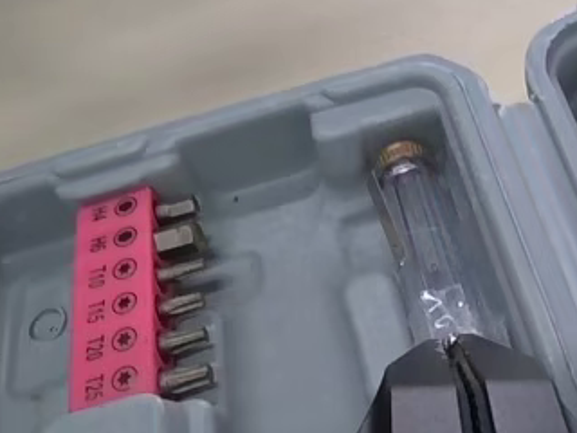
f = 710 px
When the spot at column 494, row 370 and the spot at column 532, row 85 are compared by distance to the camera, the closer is the spot at column 494, row 370.
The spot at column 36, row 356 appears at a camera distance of 5.8 inches.
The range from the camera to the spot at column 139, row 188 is 5.9 inches.
